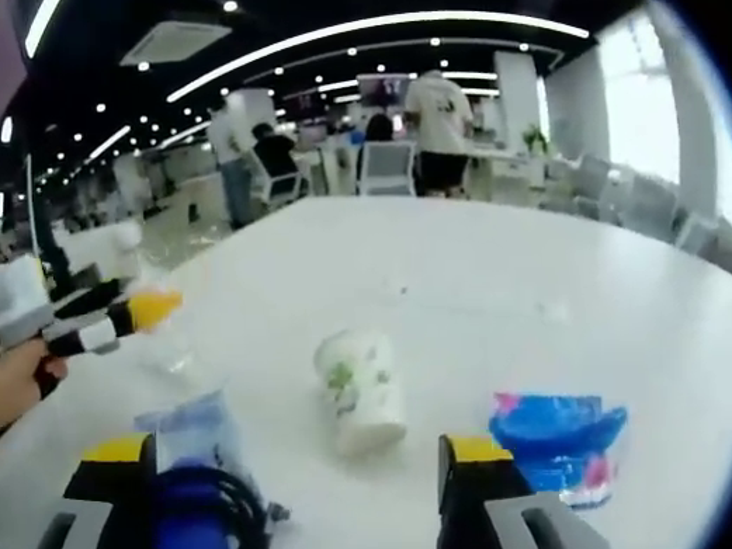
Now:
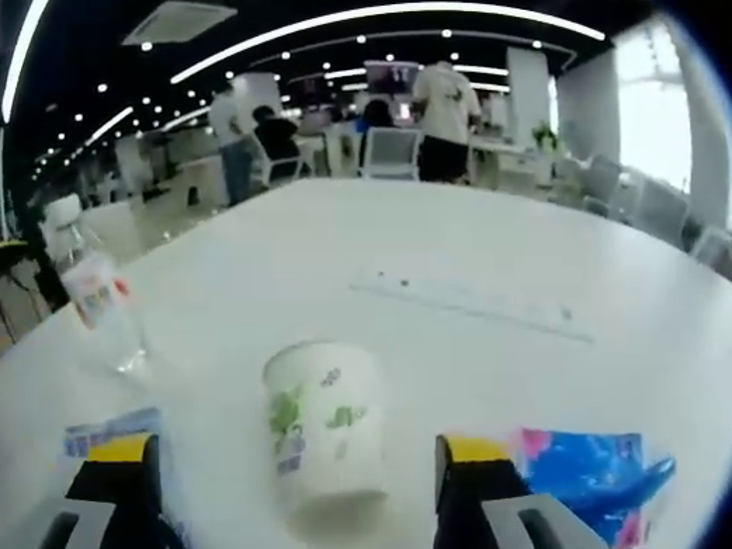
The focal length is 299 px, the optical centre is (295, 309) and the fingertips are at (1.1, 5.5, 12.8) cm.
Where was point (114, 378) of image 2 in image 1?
[169, 375]
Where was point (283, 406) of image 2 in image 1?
[340, 371]
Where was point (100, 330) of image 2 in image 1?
[153, 337]
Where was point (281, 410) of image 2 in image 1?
[339, 374]
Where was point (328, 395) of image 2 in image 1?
[370, 363]
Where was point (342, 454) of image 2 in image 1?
[384, 400]
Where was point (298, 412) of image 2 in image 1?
[352, 373]
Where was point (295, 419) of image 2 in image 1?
[350, 378]
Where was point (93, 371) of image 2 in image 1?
[148, 371]
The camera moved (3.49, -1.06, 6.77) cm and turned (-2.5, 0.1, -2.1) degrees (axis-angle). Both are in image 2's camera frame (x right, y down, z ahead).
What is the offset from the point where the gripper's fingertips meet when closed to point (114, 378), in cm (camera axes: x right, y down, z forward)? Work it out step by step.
Same point in image 1: (169, 375)
Lens distortion: too large to triangulate
Depth by eye ≈ 25.3 cm
Right of the camera ≈ -18.0 cm
Down from the camera ≈ 6.9 cm
Offset = (right, down, depth) − fingertips = (-18.0, 6.9, 25.3) − (1.1, 5.5, 12.8) = (-19.1, 1.4, 12.5) cm
Would closing now pinch that exact spot? no
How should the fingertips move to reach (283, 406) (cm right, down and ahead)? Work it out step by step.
Same point in image 1: (340, 371)
Lens distortion: small
With the camera's turn undone = (340, 371) rotated by (2.5, -0.1, 2.1) degrees = (337, 359)
Disparity in x = 337 − 283 = 54 px
Pixels from centre = 337 − 295 = 42 px
Depth = (focal length × move right − pixels from centre × move ahead) / disparity = (299 × 3.49 − 42 × 6.77) / 54 = (1043.51 − 284.34) / 54 = 759.17 / 54 = 14.1 cm
Right of the camera ≈ -0.6 cm
Down from the camera ≈ 4.7 cm
Offset = (right, down, depth) − fingertips = (-0.6, 4.7, 14.1) − (1.1, 5.5, 12.8) = (-1.7, -0.8, 1.3) cm
Would closing now pinch that exact spot? maybe
